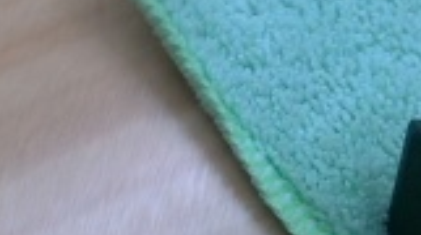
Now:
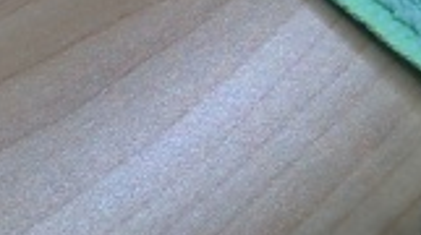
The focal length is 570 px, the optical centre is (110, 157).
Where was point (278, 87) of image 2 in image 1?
out of view
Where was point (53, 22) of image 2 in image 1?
out of view
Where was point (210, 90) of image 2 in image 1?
out of view
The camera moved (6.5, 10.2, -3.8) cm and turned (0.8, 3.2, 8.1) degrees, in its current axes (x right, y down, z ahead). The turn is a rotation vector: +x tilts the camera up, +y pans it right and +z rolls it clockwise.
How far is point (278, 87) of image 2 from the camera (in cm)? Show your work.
Same point in image 1: out of view, so can't triangulate
Estimated depth ≈ 10.9 cm
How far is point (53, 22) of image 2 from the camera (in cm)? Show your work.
Same point in image 1: out of view, so can't triangulate
Estimated depth ≈ 11.5 cm
